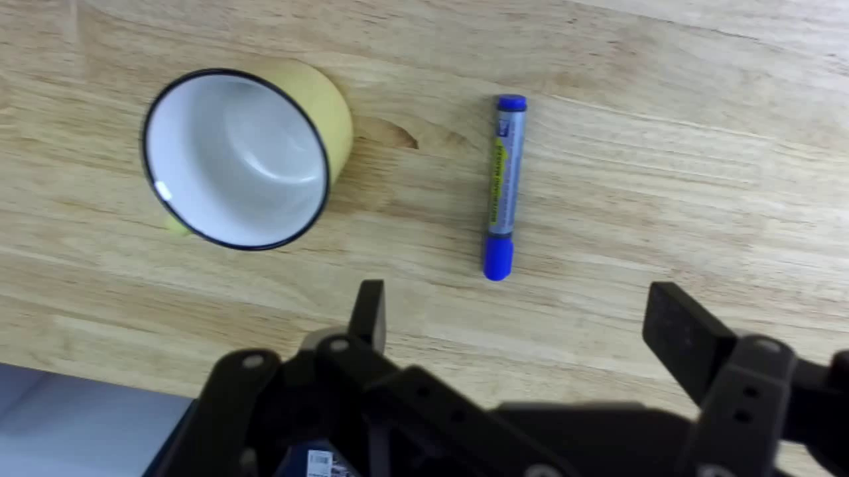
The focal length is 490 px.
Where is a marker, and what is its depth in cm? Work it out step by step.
Position in the image: (505, 185)
Edges: (496, 281), (512, 95)
Size in pixels = √((512 − 496)² + (281 − 95)²) = 187 px
Real size ≈ 12.9 cm
Depth = focal length × real size ÷ size in pixels = 490 × 12.9 ÷ 187 = 33.8 cm
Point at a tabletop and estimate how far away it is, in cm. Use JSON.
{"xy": [717, 199], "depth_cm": 32.3}
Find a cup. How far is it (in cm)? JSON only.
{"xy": [235, 158], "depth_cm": 32.1}
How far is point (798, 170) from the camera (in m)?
0.310
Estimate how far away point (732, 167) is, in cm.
31.3
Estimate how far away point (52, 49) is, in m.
0.313
